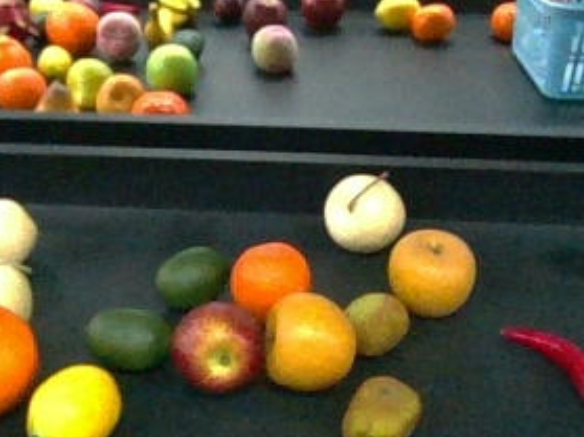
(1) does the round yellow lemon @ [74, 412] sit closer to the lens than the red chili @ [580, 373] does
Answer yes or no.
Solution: yes
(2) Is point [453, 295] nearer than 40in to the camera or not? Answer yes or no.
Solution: yes
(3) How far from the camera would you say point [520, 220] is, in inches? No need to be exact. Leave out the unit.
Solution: 40
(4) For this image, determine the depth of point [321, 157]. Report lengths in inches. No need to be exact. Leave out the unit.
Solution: 40
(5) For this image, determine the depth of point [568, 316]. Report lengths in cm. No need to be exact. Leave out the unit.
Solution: 85
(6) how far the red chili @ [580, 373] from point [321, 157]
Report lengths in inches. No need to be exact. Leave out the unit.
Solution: 16
